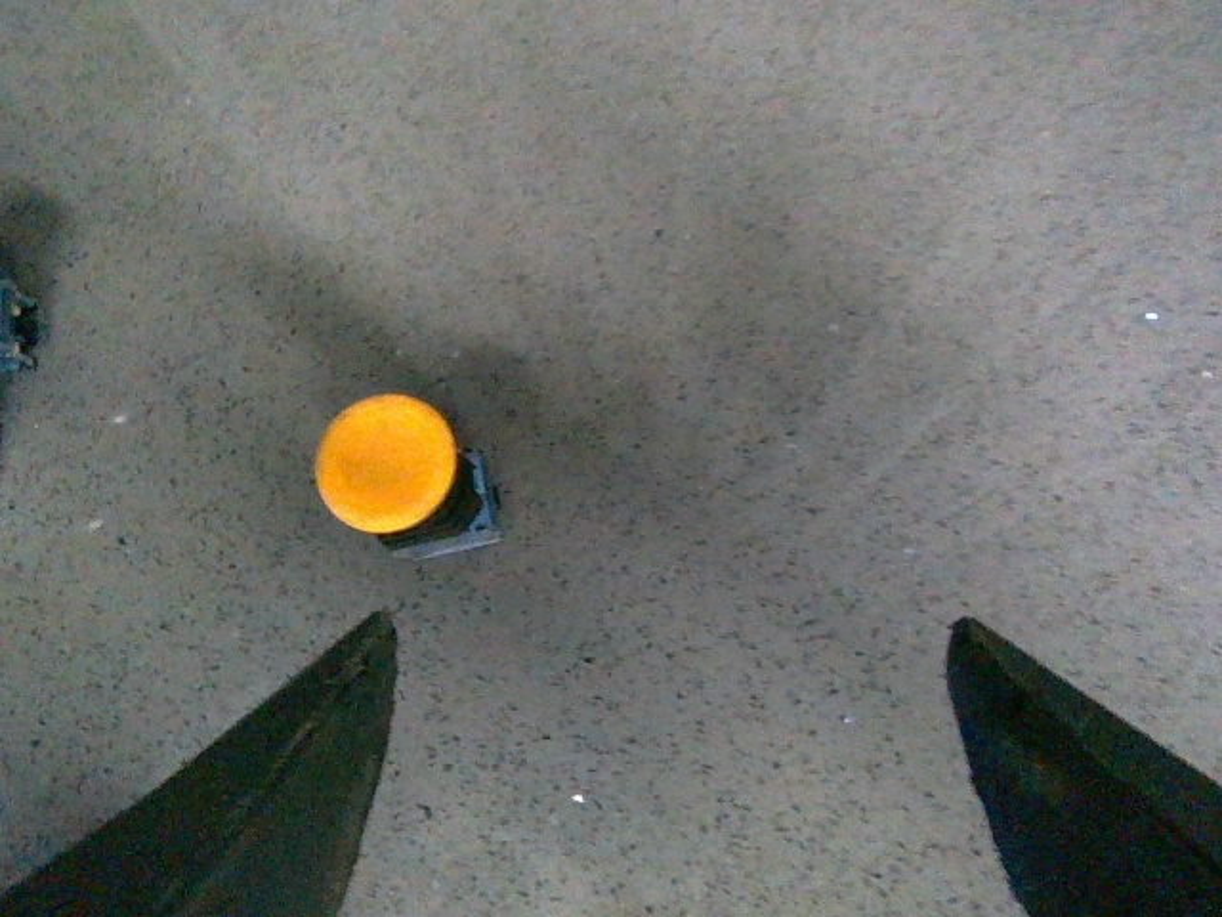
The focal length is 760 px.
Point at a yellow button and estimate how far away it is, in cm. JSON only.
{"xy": [388, 453], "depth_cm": 19.4}
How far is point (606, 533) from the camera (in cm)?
25.7
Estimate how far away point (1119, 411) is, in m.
0.258
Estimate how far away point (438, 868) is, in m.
0.233
